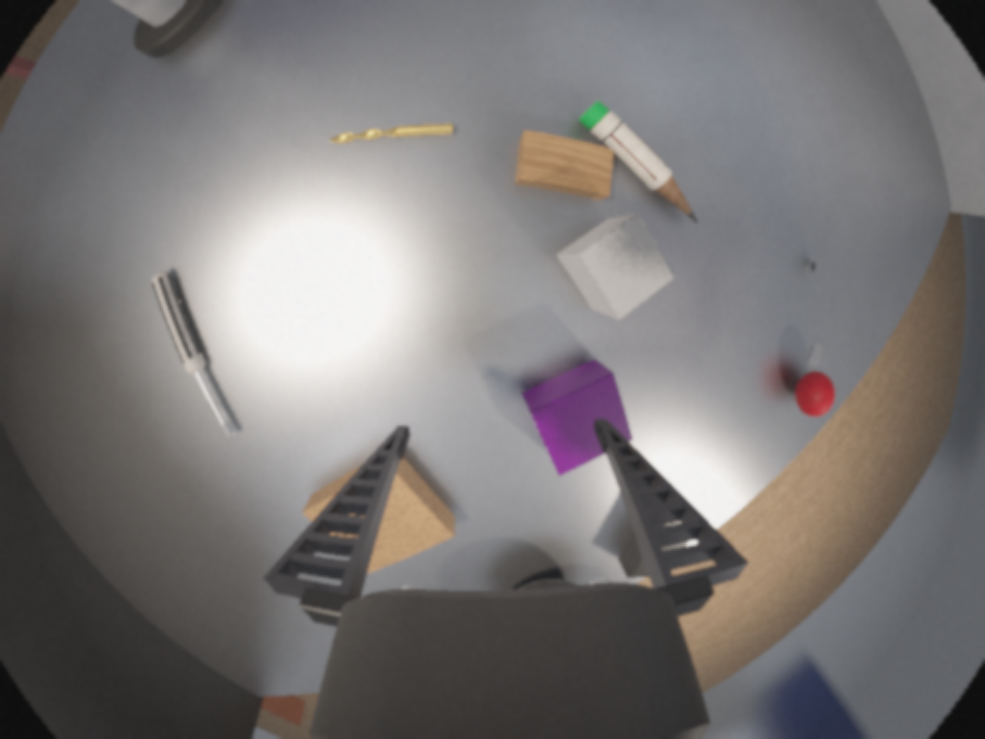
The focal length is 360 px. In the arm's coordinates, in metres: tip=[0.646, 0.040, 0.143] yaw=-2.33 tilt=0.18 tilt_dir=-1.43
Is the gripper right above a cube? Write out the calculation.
Cube: pixel (616, 266)
Where the gripper would land: (484, 367)
Gap right in the image ≈ 0.065 m
Gap up in the image ≈ 0.060 m
Image right, in the arm's axes = (cos(yaw), sin(yaw)) = (cos(-2.33), sin(-2.33)) = (-0.688, -0.725)
Image up, in the arm's axes = (-sin(yaw), cos(yaw)) = (0.725, -0.688)
Move = gap right × image right + gap up × image up = 0.065 × (-0.688, -0.725) + 0.060 × (0.725, -0.688) = (-0.001, -0.088) m
Goal = tip + move = (0.646, 0.040) + (-0.001, -0.088) = (0.645, -0.048) m
Distance to move = √((-0.001)² + (-0.088)²) = 0.088 m
Lined up (within 0.02 m)? 0.088 ≥ 0.02, so no
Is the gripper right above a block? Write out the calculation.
Block: pixel (574, 414)
Where the gripper would land: (484, 367)
Gap right in the image ≈ 0.048 m
Gap up in the image ≈ -0.022 m
Image right, in the arm's axes = (cos(yaw), sin(yaw)) = (cos(-2.33), sin(-2.33)) = (-0.688, -0.725)
Image up, in the arm's axes = (-sin(yaw), cos(yaw)) = (0.725, -0.688)
Move = gap right × image right + gap up × image up = 0.048 × (-0.688, -0.725) + (-0.022) × (0.725, -0.688) = (-0.049, -0.020) m
Goal = tip + move = (0.646, 0.040) + (-0.049, -0.020) = (0.597, 0.020) m
Distance to move = √((-0.049)² + (-0.020)²) = 0.053 m
Lined up (within 0.02 m)? 0.053 ≥ 0.02, so no
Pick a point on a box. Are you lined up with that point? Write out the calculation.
Box: pixel (403, 520)
Where the gripper would land: (484, 367)
Gap right in the image ≈ -0.062 m
Gap up in the image ≈ -0.095 m
Image right, in the arm's axes = (cos(yaw), sin(yaw)) = (cos(-2.33), sin(-2.33)) = (-0.688, -0.725)
Image up, in the arm's axes = (-sin(yaw), cos(yaw)) = (0.725, -0.688)
Move = gap right × image right + gap up × image up = -0.062 × (-0.688, -0.725) + (-0.095) × (0.725, -0.688) = (-0.026, 0.110) m
Goal = tip + move = (0.646, 0.040) + (-0.026, 0.110) = (0.620, 0.150) m
Distance to move = √((-0.026)² + 0.110²) = 0.113 m
Lined up (within 0.02 m)? 0.113 ≥ 0.02, so no
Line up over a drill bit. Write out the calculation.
Drill bit: pixel (397, 131)
Where the gripper would land: (484, 367)
Gap right in the image ≈ -0.044 m
Gap up in the image ≈ 0.142 m
Image right, in the arm's axes = (cos(yaw), sin(yaw)) = (cos(-2.33), sin(-2.33)) = (-0.688, -0.725)
Image up, in the arm's axes = (-sin(yaw), cos(yaw)) = (0.725, -0.688)
Move = gap right × image right + gap up × image up = -0.044 × (-0.688, -0.725) + 0.142 × (0.725, -0.688) = (0.133, -0.066) m
Goal = tip + move = (0.646, 0.040) + (0.133, -0.066) = (0.779, -0.026) m
Distance to move = √(0.133² + (-0.066)²) = 0.148 m
Lined up to begin with (within 0.02 m)? 0.148 ≥ 0.02, so no
